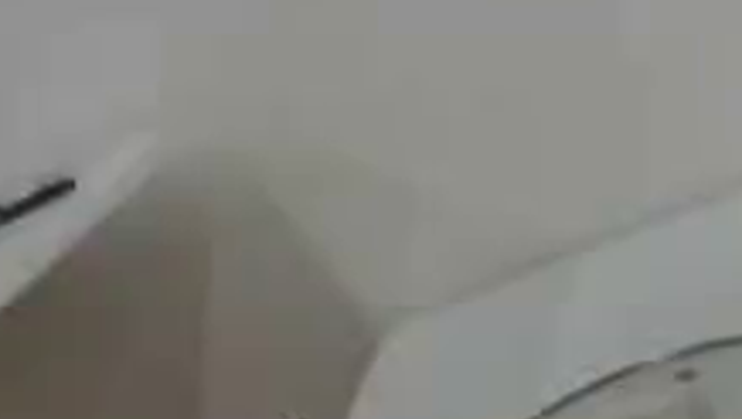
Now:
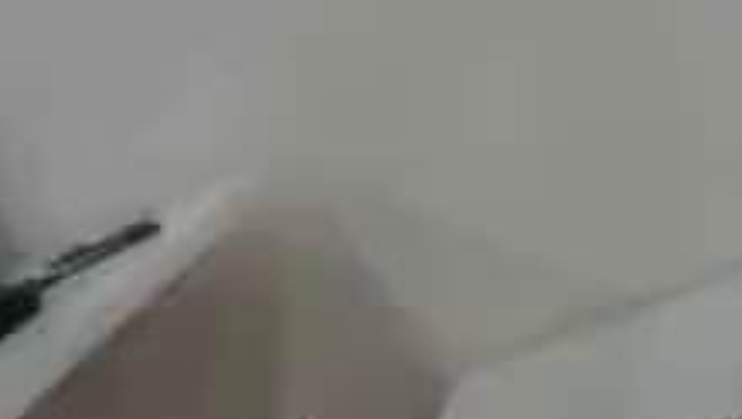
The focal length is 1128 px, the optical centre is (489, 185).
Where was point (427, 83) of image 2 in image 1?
[347, 33]
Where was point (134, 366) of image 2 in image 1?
[57, 327]
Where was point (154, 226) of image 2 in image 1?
[71, 183]
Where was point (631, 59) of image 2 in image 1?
[551, 5]
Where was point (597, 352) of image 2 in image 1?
[522, 299]
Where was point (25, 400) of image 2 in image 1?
out of view
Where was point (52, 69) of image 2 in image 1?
out of view
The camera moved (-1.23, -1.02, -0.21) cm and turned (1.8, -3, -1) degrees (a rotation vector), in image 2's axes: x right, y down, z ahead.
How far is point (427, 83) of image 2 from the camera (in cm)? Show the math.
Same point in image 1: (347, 33)
Lens distortion: small
Without the rotation = (347, 33) rotated by (-1.8, 3, 1) degrees = (409, 68)
Shift in x = 409 - 427 = -18 px
Pixels from centre = 409 - 489 = -80 px
Depth = (focal length * move right - pixels from centre * move ahead) / shift = (1128 * (-1.23) - (-80) * (-0.21)) / (-18) = (-1387.44 - 16.8) / (-18) = -1404.24 / (-18) = 78.0 cm
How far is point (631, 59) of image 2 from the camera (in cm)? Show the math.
Same point in image 1: (551, 5)
Lens distortion: small
Without the rotation = (551, 5) rotated by (-1.8, 3, 1) degrees = (613, 42)
Shift in x = 613 - 631 = -18 px
Pixels from centre = 613 - 489 = 124 px
Depth = (focal length * move right - pixels from centre * move ahead) / shift = (1128 * (-1.23) - 124 * (-0.21)) / (-18) = (-1387.44 - (-26.04)) / (-18) = -1361.4 / (-18) = 75.6 cm
